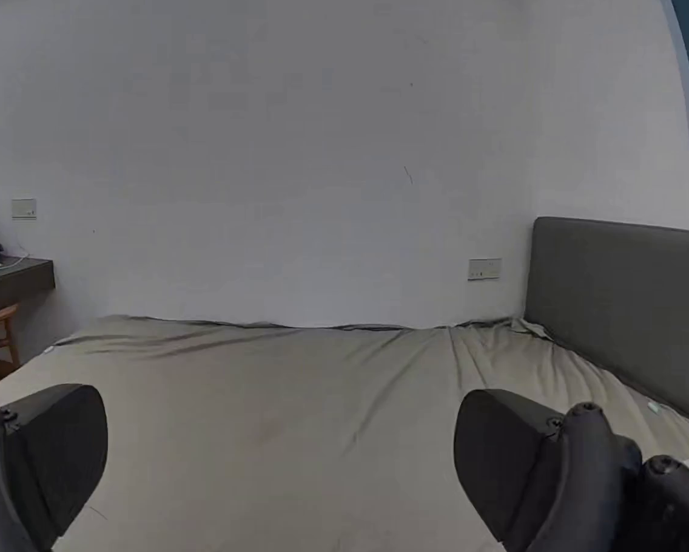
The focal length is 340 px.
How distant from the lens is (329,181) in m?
1.344

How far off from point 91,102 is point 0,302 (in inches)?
37.73

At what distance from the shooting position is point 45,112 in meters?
1.060

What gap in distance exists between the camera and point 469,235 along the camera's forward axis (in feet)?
4.858

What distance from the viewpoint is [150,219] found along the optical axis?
4.149ft

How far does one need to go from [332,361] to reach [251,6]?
4.832ft

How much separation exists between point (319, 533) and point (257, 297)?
103.2 cm

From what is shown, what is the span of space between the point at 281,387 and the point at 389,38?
1.421 metres

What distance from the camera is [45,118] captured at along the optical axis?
3.501 feet

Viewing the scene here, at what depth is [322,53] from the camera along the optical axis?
48.20 inches

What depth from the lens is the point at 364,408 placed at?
89.7 centimetres

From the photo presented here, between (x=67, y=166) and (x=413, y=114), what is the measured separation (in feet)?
5.148

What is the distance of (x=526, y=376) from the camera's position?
1.053 metres

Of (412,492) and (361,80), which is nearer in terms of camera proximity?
(412,492)

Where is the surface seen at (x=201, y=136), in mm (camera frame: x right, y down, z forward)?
(-571, -558, 1226)

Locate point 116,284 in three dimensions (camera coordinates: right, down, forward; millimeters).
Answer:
(-998, 64, 1298)

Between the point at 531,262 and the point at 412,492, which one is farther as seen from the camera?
the point at 531,262

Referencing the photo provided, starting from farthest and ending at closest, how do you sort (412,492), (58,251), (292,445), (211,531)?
(58,251) > (292,445) > (412,492) > (211,531)

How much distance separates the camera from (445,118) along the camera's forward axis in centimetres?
135.8

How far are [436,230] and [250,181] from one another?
0.807 metres

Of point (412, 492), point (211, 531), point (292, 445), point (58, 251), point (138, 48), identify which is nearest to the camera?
point (211, 531)

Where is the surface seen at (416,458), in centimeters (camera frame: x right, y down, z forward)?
(17.0, 40.4, 70.0)

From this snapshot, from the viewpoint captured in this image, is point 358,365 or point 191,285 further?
point 191,285
